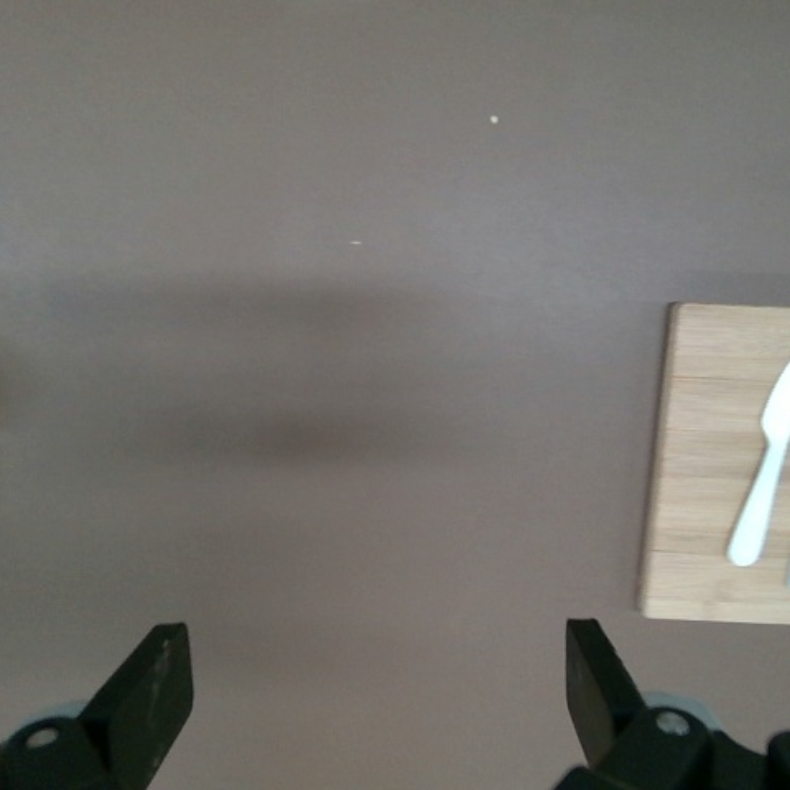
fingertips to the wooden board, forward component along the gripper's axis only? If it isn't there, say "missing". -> 29.2 cm ahead.
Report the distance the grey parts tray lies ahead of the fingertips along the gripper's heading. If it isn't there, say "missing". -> missing
